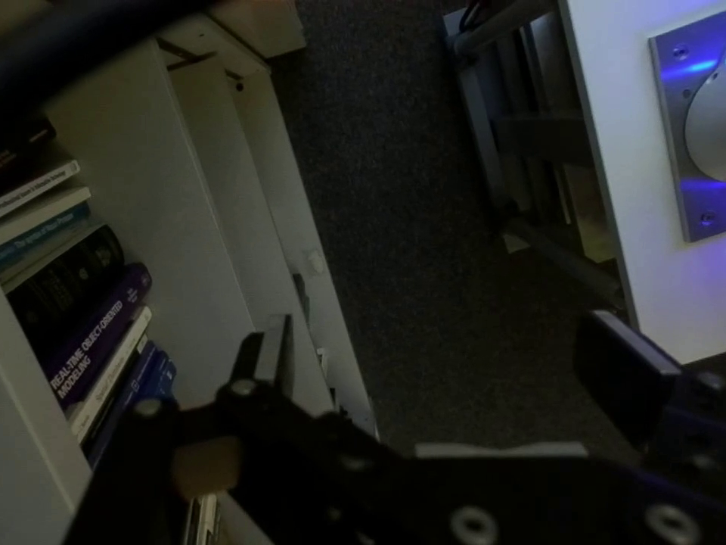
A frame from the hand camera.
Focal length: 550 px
depth check: pixel (428, 26) vs pixel (463, 384), which is farther Pixel (463, 384).
Can you tell how far pixel (195, 315) is from the camera (feet)? 2.2 ft.
Verify: pixel (386, 175) has smaller depth from the camera than pixel (679, 461). No.
i need the depth for pixel (493, 438)
Answer in feet. 5.5 ft.
how about pixel (454, 124), is it farther than 2 ft from the camera Yes.
